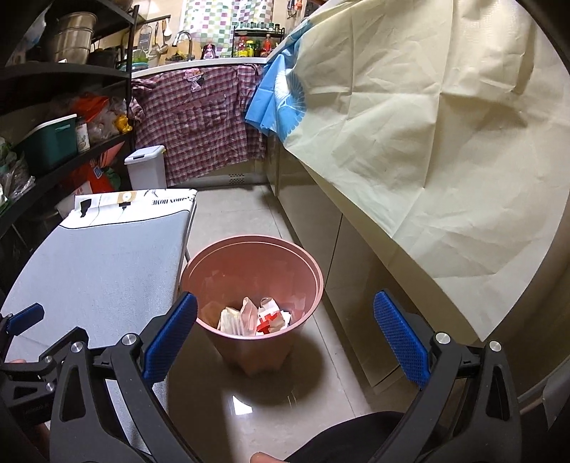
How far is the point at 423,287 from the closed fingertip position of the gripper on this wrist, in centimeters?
13.1

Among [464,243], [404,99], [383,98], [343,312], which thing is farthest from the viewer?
[343,312]

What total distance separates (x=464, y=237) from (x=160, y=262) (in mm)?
391

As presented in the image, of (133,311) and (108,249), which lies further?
(108,249)

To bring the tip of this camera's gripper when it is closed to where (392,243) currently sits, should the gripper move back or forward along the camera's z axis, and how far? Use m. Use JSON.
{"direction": "forward", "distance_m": 0.077}

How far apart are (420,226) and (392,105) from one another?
0.144 m

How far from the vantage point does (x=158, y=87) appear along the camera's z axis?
0.863 meters

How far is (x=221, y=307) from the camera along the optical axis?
49.1 centimetres

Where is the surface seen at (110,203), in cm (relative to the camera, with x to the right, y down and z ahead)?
(-47.9, -8.1, 45.7)

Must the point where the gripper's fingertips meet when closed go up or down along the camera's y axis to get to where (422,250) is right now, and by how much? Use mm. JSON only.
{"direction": "up", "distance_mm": 22}

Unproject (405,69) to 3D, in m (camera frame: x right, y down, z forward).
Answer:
(0.138, -0.187, 0.169)

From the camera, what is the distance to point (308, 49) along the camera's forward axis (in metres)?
0.346

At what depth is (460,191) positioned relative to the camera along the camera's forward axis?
12.9cm

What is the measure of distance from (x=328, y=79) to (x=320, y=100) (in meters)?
0.053

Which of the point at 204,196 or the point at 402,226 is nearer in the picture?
the point at 402,226

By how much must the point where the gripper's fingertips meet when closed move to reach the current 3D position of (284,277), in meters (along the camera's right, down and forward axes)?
(-0.002, 0.062, 0.358)

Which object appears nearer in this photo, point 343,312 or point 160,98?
point 343,312

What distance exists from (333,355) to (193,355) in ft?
1.219

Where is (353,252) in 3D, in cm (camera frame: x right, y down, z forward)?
(13.5, 3.7, 41.4)

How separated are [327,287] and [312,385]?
0.264 meters

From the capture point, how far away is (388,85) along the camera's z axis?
0.669ft

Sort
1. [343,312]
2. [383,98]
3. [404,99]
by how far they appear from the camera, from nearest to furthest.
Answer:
[404,99] < [383,98] < [343,312]

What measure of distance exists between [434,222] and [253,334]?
1.451 ft

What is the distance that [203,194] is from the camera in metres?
1.272

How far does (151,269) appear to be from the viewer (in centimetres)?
30.1

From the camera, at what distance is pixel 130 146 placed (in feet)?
3.223

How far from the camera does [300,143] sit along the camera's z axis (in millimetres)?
458
